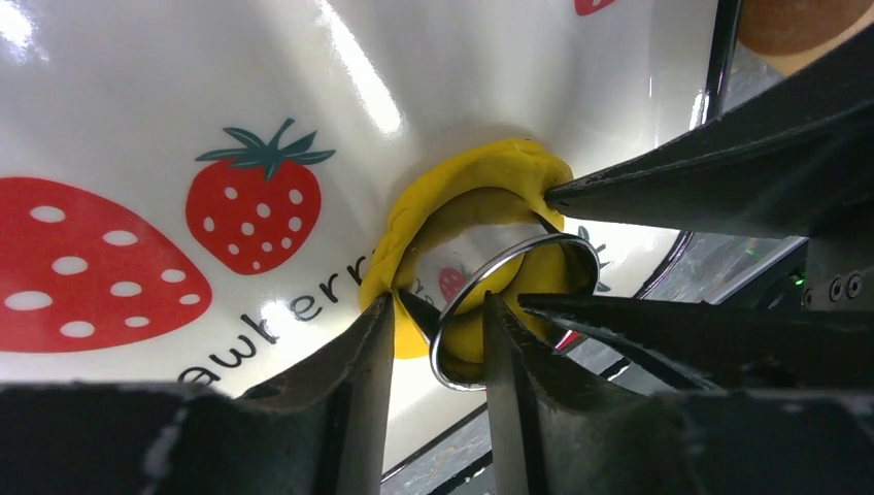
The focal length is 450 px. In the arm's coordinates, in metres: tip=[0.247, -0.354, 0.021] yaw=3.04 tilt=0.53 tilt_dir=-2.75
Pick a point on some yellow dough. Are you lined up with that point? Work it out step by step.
Yellow dough: at (511, 165)
Where the gripper would land: (438, 304)
Offset right in the image ≈ 0.029 m
Offset up in the image ≈ 0.042 m
Image right, in the arm's axes = (cos(yaw), sin(yaw)) = (cos(3.04), sin(3.04)) = (-0.995, 0.101)
Image up, in the arm's axes = (-sin(yaw), cos(yaw)) = (-0.101, -0.995)
Move = offset right · image right + offset up · image up = 0.029 · (-0.995, 0.101) + 0.042 · (-0.101, -0.995) = (-0.033, -0.039) m
Goal = tip + move = (0.247, -0.354) + (-0.033, -0.039) = (0.214, -0.393) m
Length of the move = √((-0.033)² + (-0.039)²) = 0.051 m
Lined up (within 0.02 m)? 0.051 ≥ 0.02, so no
